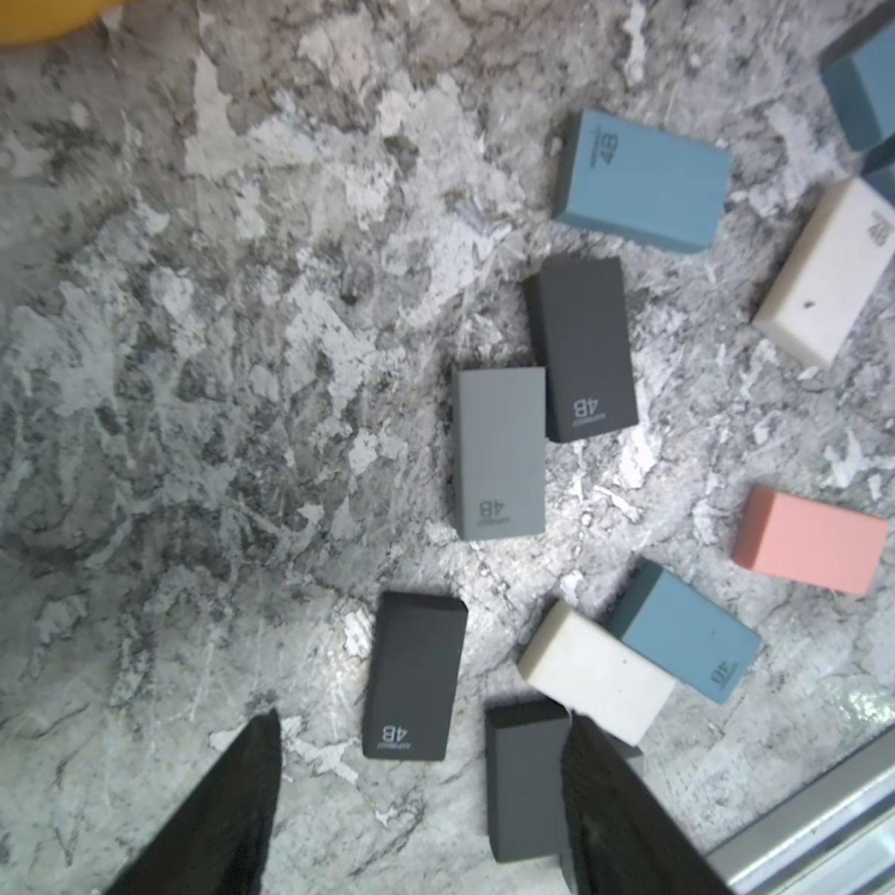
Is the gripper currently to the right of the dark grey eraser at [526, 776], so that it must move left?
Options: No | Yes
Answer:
No
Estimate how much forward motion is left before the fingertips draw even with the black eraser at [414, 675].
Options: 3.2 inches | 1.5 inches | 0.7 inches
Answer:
1.5 inches
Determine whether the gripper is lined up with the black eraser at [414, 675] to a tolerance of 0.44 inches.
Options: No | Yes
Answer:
No
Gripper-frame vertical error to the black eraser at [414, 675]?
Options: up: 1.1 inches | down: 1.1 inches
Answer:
down: 1.1 inches
